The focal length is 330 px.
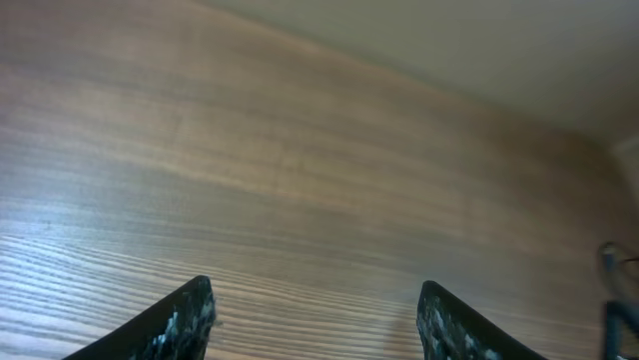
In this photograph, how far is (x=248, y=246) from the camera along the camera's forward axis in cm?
44.2

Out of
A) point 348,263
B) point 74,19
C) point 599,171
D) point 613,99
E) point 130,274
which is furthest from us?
point 599,171

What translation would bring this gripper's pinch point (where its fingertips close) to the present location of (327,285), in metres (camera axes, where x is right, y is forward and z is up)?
(0.012, 0.359, -0.113)

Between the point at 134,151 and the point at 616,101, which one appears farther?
the point at 616,101

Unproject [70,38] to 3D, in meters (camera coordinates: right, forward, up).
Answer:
(-0.389, 0.500, 0.222)

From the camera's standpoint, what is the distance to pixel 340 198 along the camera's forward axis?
53.0 centimetres

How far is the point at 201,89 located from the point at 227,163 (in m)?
0.15

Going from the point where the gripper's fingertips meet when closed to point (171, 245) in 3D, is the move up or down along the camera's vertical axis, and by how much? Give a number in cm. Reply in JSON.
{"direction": "down", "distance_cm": 4.8}

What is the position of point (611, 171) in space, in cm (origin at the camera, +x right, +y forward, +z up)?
(79.3, 87.1, 2.5)

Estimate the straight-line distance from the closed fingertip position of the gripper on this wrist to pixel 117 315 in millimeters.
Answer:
364

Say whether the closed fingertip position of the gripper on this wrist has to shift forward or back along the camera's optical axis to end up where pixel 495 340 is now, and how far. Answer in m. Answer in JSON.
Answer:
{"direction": "back", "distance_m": 0.034}

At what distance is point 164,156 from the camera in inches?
18.17

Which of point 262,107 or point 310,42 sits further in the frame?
point 310,42

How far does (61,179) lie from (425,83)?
71.5 cm

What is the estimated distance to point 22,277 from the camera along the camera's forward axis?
1.130ft

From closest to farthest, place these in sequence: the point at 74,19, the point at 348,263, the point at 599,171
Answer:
the point at 348,263 < the point at 74,19 < the point at 599,171

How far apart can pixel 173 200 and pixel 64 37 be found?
32.4 centimetres

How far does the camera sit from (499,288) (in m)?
0.56

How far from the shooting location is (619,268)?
0.69 meters

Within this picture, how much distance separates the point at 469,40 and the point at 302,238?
551 mm

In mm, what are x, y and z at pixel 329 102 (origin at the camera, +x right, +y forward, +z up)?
(19, 625, 151)

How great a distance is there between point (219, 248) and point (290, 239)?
0.324ft

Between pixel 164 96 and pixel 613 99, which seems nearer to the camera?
pixel 164 96

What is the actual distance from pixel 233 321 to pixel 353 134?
37.5 cm

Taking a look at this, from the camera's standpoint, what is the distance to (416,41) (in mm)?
692

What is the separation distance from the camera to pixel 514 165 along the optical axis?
733 millimetres

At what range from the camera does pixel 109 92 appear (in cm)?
48.0
